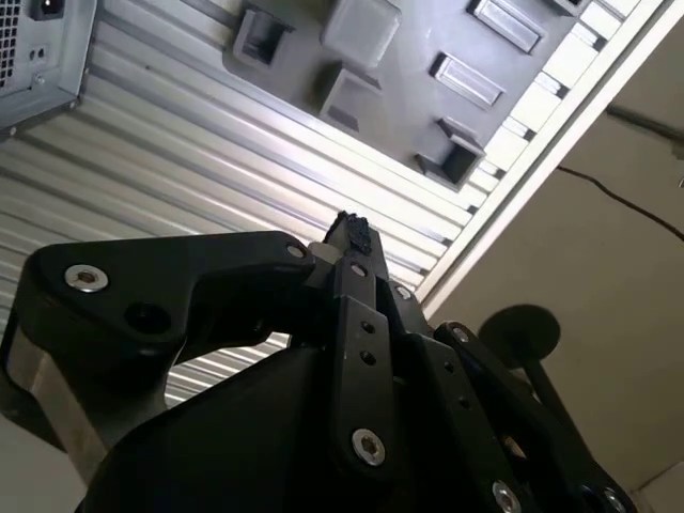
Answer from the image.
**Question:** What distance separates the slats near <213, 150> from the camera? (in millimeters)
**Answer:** Approx. 354 mm.

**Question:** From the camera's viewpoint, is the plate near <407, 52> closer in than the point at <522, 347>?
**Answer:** Yes.

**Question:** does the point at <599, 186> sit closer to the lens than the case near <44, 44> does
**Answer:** No.

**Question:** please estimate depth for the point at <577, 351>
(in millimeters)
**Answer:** Approx. 1650 mm.

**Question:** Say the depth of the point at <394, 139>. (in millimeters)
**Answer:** Approx. 348 mm.

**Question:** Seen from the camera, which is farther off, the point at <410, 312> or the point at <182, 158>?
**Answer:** The point at <182, 158>.

